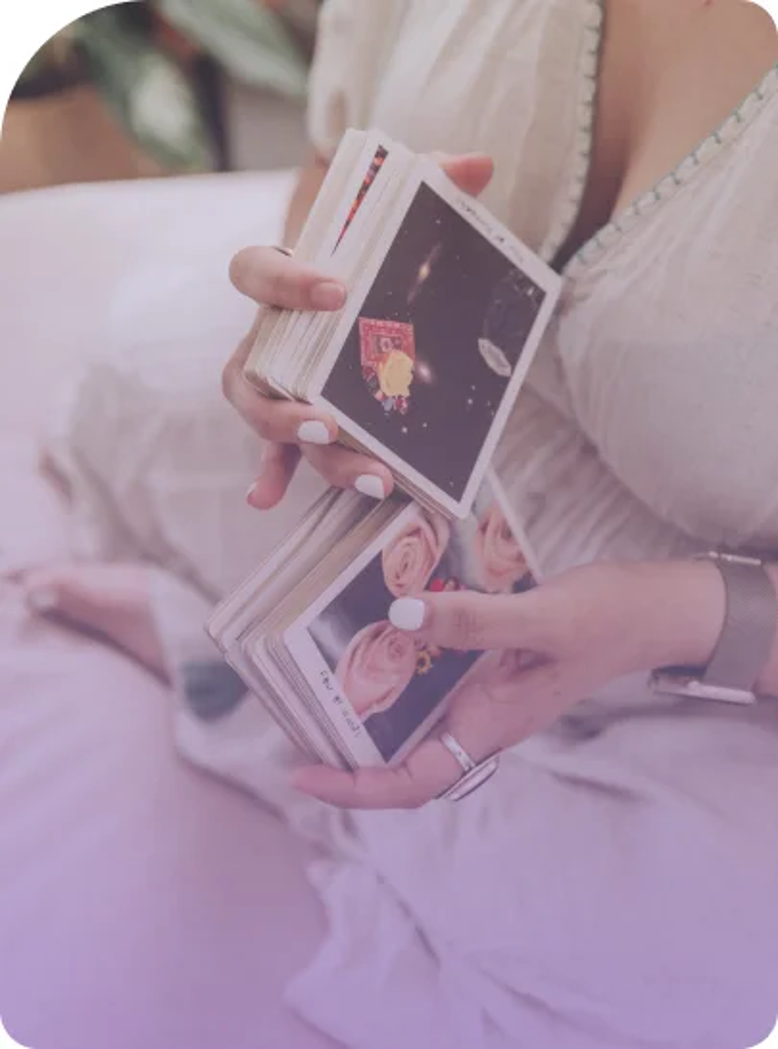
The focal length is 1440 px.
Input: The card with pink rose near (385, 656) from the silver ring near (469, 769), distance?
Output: The estimated distance from the silver ring near (469, 769) to the card with pink rose near (385, 656) is 2.2 in.
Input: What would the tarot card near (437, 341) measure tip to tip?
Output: The estimated length of the tarot card near (437, 341) is 4.3 in.
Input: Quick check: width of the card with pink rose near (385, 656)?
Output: The card with pink rose near (385, 656) measures 2.3 in across.
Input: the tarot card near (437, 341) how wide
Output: From the image, the width of the tarot card near (437, 341) is estimated at 2.8 in.
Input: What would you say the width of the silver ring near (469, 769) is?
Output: Width-wise, the silver ring near (469, 769) comes in at 0.9 in.
